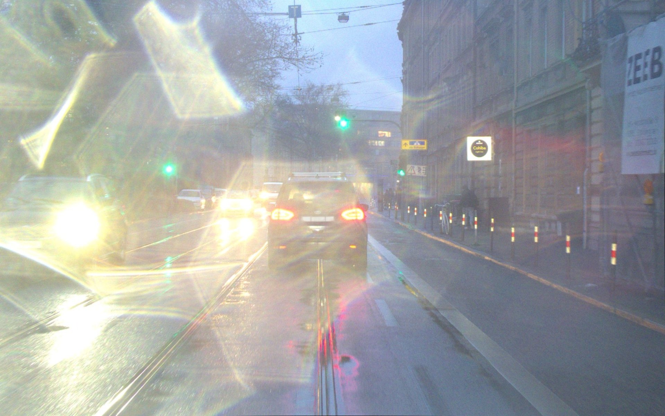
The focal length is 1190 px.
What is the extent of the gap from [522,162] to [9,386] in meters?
36.0

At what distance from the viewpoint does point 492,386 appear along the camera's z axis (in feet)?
30.3

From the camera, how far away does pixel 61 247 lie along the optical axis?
19433mm

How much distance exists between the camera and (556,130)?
119 feet

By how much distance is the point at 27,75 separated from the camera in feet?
132

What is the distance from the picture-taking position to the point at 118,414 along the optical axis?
796cm

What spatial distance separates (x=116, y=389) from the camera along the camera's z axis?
29.0ft

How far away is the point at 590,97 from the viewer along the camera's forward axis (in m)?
30.4

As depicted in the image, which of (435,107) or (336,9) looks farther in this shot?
(435,107)

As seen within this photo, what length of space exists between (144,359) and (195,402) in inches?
85.4

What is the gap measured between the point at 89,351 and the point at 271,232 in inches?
410

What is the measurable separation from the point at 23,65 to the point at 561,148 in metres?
19.5

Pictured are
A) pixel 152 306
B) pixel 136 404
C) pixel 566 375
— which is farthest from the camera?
pixel 152 306

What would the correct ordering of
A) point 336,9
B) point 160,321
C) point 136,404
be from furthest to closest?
point 336,9
point 160,321
point 136,404

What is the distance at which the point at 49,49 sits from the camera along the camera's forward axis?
40.5 m

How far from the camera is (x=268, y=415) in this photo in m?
7.96

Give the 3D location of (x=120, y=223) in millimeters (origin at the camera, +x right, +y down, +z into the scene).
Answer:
(-3488, 328, 19678)

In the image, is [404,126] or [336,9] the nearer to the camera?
[336,9]

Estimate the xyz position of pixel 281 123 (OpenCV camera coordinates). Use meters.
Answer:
(-1.16, -1.90, 28.35)

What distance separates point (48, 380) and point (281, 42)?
19.8 meters

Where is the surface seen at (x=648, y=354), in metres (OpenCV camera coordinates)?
(3.55, 1.66, 13.22)

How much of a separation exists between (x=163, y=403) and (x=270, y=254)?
1259cm

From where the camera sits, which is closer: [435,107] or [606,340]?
[606,340]
